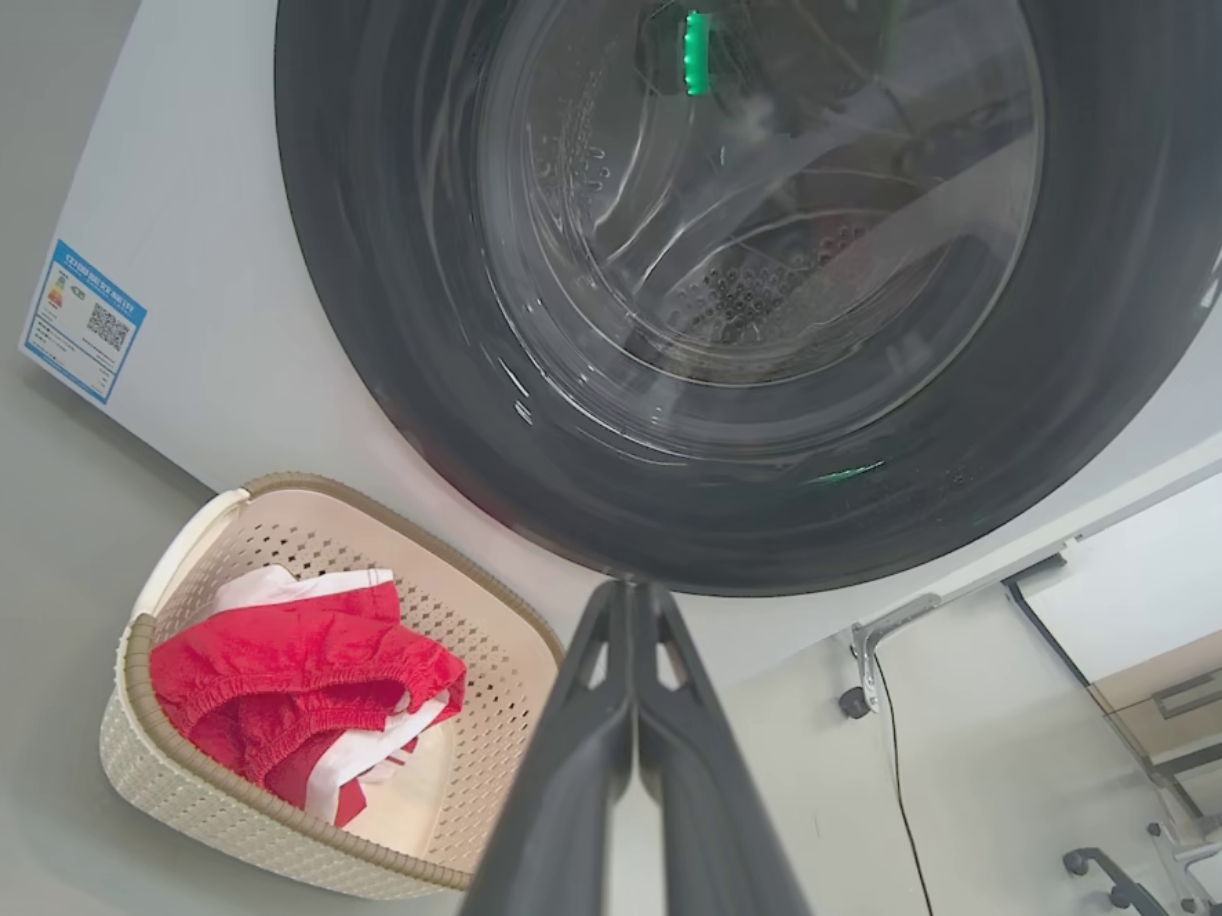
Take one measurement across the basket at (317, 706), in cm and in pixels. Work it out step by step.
Physical span ≈ 22.6 cm
Opposite edges: (253, 863), (396, 516)
Span in the image = √((396 − 253)² + (863 − 516)²) = 375 px
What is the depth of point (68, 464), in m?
0.477
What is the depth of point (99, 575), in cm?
45.2
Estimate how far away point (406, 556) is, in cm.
49.6
